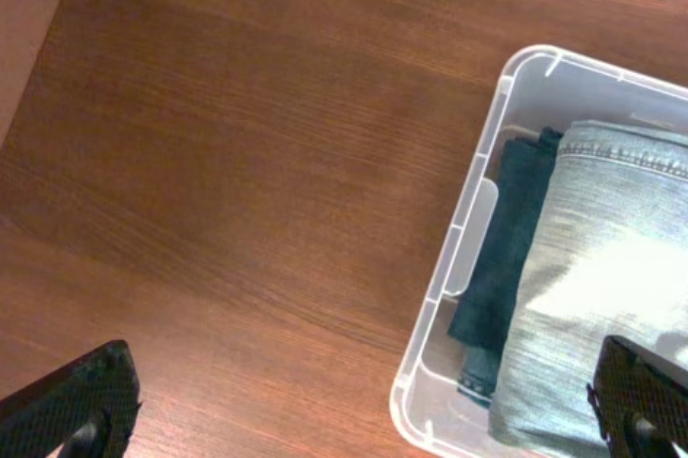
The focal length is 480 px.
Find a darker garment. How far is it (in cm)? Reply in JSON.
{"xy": [525, 167], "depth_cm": 39.6}
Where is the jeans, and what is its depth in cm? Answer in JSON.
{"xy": [678, 261], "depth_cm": 32.6}
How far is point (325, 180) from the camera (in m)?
0.46
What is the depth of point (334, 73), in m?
0.48
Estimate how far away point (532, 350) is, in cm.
32.4
